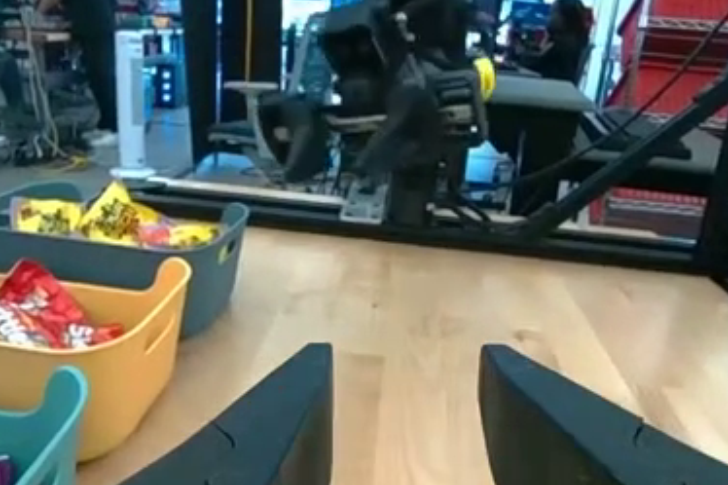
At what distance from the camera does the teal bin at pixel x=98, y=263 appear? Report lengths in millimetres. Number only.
444

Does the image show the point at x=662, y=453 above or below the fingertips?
below

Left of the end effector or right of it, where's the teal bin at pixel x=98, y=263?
left

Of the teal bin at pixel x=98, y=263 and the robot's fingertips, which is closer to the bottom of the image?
the robot's fingertips

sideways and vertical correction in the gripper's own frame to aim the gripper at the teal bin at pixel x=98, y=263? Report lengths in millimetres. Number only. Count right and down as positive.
-197, 98

